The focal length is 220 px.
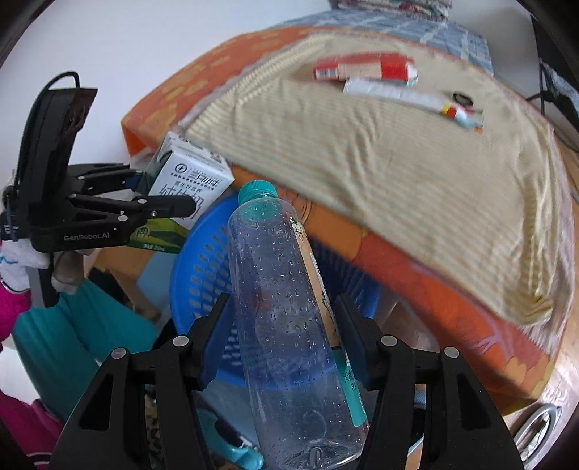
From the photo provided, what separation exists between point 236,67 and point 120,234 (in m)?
0.504

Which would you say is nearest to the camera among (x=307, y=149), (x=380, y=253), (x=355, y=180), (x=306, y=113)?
(x=380, y=253)

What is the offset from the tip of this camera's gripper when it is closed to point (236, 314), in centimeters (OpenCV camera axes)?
(-2.7, 0.3, -1.8)

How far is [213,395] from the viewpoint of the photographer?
0.403 metres

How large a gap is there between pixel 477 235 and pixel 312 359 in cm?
18.0

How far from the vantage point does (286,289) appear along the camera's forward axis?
107 mm

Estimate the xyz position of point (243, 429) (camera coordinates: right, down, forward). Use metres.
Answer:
(-0.092, 0.422, 0.356)

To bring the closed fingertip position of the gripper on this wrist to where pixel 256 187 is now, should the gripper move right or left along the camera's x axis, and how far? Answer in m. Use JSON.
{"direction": "left", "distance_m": 0.023}

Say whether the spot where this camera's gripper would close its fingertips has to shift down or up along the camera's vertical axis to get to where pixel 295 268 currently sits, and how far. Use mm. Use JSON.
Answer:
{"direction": "up", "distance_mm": 22}

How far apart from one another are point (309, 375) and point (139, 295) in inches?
25.07

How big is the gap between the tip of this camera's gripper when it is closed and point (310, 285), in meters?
0.026

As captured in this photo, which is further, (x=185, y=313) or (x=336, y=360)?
(x=185, y=313)

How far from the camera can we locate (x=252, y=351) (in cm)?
9.3

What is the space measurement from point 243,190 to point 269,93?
0.698 feet

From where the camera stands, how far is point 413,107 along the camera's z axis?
0.212m

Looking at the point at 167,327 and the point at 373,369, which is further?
the point at 167,327

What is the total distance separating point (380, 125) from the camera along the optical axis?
0.208 metres

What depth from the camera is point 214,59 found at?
512 mm

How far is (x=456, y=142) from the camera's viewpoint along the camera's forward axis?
18.0 centimetres

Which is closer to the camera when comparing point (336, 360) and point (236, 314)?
point (336, 360)

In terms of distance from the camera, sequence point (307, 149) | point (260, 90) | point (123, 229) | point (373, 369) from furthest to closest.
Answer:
point (260, 90), point (307, 149), point (123, 229), point (373, 369)

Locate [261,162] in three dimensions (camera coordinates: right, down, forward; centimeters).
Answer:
(-2.5, -8.4, 22.8)

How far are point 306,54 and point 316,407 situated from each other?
1.671ft

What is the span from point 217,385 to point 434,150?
1.889 feet

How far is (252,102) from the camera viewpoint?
0.278m

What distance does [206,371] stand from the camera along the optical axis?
68 mm

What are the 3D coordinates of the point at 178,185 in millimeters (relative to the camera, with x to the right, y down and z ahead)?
(-82, -42, 155)
